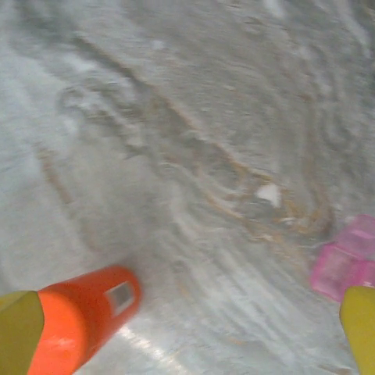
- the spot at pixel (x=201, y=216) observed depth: 27.0 centimetres
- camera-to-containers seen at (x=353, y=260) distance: 23.8 centimetres
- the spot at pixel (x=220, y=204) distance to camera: 26.9 centimetres
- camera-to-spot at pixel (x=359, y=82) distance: 26.5 centimetres
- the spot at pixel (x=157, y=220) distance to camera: 27.5 centimetres
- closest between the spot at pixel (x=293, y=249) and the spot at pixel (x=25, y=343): the spot at pixel (x=25, y=343)
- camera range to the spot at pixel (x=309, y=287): 25.0 centimetres
